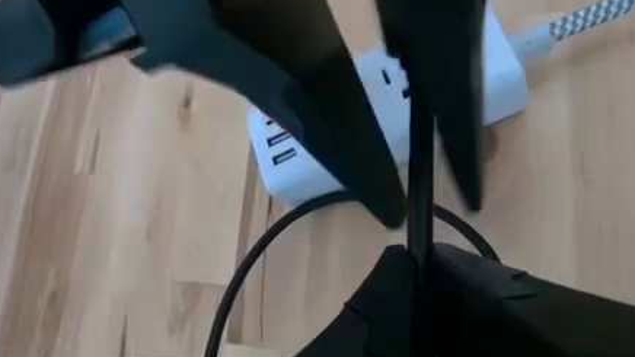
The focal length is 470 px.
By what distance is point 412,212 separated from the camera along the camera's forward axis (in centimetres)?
10.2

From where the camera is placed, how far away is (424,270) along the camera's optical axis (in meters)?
0.09

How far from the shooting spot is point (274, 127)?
0.23 metres

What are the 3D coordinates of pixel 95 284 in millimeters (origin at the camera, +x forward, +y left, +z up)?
(304, 136, -66)

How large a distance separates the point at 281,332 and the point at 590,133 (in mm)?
184

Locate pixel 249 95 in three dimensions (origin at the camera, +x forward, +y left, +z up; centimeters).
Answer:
(11.9, 1.6, 2.1)

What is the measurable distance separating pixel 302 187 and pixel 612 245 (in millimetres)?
146

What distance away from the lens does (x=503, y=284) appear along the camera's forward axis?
7.1 centimetres

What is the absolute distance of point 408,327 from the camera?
65 mm

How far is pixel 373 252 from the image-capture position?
0.24 metres

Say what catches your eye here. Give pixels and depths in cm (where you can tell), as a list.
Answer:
- hub [509, 79]: 19.7 cm
- black cable [417, 216]

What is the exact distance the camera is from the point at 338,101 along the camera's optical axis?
0.425 ft

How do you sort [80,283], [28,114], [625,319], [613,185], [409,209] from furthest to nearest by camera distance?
[28,114], [80,283], [613,185], [409,209], [625,319]

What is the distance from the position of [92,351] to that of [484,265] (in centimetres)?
27.8

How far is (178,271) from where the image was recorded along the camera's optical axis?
283 mm

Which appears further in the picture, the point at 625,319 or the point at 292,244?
the point at 292,244

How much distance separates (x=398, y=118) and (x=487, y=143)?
53 millimetres

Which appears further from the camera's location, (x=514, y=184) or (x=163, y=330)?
(x=163, y=330)
